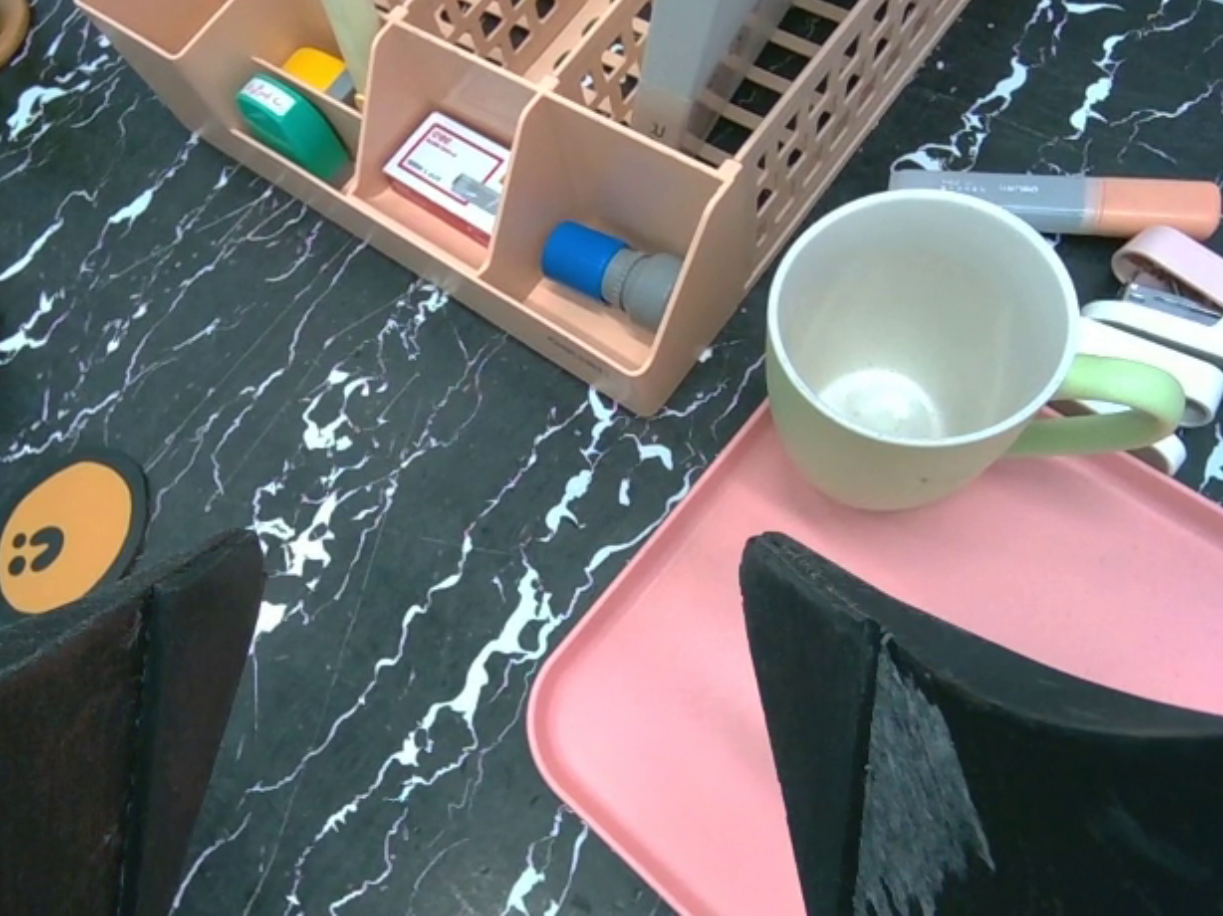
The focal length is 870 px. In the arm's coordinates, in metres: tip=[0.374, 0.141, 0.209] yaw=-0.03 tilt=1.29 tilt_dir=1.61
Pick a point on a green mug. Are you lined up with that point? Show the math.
Green mug: at (911, 349)
Where the gripper would land if it went straight down: (636, 690)
Error right in the image ≈ 0.111 m
Error up in the image ≈ 0.110 m
Image right, in the arm's axes = (cos(yaw), sin(yaw)) = (cos(-0.03), sin(-0.03)) = (1.000, -0.030)
Image up, in the arm's axes = (-sin(yaw), cos(yaw)) = (0.030, 1.000)
Move = error right × image right + error up × image up = 0.111 × (1.000, -0.030) + 0.110 × (0.030, 1.000) = (0.114, 0.107) m
New position = tip + move = (0.374, 0.141) + (0.114, 0.107) = (0.488, 0.248) m
Length of the move = √(0.114² + 0.107²) = 0.156 m
Lined up (within 0.02 m)? 0.156 ≥ 0.02, so no
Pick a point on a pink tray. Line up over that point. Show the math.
Pink tray: at (1090, 638)
Where the gripper would land if it went straight down: (636, 690)
Error right in the image ≈ 0.158 m
Error up in the image ≈ 0.011 m
Image right, in the arm's axes = (cos(yaw), sin(yaw)) = (cos(-0.03), sin(-0.03)) = (1.000, -0.030)
Image up, in the arm's axes = (-sin(yaw), cos(yaw)) = (0.030, 1.000)
Move = error right × image right + error up × image up = 0.158 × (1.000, -0.030) + 0.011 × (0.030, 1.000) = (0.158, 0.006) m
New position = tip + move = (0.374, 0.141) + (0.158, 0.006) = (0.532, 0.147) m
Length of the move = √(0.158² + 0.006²) = 0.158 m
Lined up before moving (within 0.02 m)? 0.158 ≥ 0.02, so no
